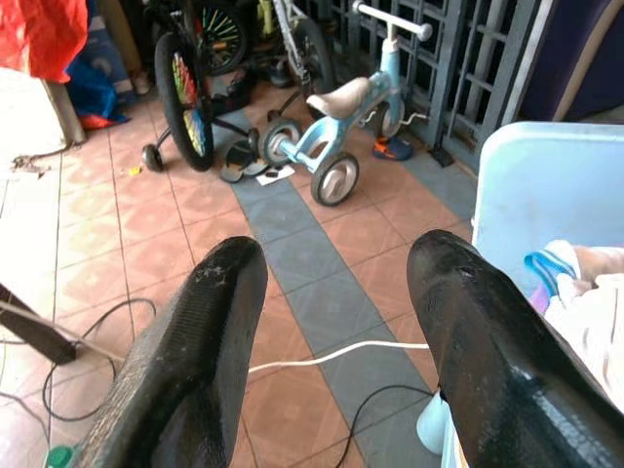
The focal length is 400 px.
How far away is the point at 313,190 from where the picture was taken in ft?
3.819

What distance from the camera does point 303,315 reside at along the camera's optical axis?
998 mm

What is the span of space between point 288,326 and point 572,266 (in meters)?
0.772

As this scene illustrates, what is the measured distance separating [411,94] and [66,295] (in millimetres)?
1243

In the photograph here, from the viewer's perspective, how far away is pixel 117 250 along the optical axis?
3.881 ft

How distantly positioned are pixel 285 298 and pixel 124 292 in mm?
446

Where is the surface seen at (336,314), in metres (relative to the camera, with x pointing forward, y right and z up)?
(0.991, 0.057, -0.202)

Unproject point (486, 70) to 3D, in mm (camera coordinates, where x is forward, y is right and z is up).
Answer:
(1107, 484, 458)

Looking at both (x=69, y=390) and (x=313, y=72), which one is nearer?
(x=69, y=390)

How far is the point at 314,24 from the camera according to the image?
1.312 metres

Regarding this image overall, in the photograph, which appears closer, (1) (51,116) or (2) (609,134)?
(2) (609,134)

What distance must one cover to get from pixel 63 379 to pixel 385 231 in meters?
0.897

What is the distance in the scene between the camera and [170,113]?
1154 mm

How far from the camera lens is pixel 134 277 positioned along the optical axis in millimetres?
1109

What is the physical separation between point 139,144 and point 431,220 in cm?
112.8

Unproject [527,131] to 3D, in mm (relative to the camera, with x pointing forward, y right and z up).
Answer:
(353, 192, 92)

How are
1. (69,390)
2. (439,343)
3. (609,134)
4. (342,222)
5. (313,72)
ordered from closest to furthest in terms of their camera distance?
(439,343)
(609,134)
(69,390)
(342,222)
(313,72)

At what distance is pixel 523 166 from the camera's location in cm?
36.1

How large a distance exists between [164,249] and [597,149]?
1086 mm

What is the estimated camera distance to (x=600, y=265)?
0.952ft

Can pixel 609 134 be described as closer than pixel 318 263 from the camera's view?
Yes

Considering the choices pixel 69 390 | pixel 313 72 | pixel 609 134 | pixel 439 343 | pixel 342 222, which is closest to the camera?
pixel 439 343

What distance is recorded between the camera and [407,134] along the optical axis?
4.657 feet
